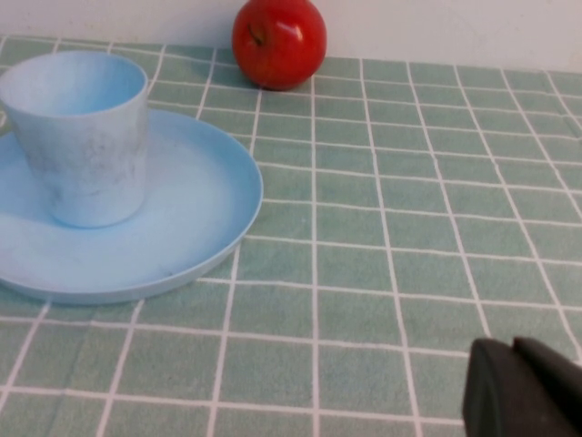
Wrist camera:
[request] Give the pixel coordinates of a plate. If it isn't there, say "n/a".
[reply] (192, 209)
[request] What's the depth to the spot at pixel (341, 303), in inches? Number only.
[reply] 13.0
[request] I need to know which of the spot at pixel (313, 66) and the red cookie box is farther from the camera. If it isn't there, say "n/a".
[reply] n/a
